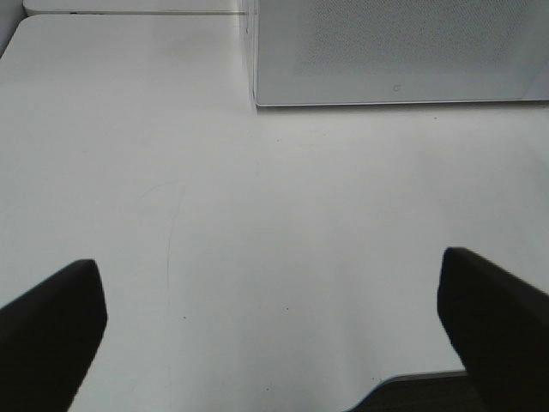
Q1. What's the depth of the surface at 175,201 in this frame, in cm?
A1. about 44.9 centimeters

Q2. depth from camera for the surface at 451,108
I need it in cm.
A2. about 56.8 centimeters

Q3. does the surface at 188,329 sit further than 60 centimeters away from the lens
A3. no

Q4. Which sits in front relative to the camera, the surface at 502,276 or the surface at 224,281?
A4. the surface at 502,276

Q5. Measure the straight-line distance from the surface at 188,329 to the surface at 224,281. I need it in cm.
A5. about 5.3 centimeters

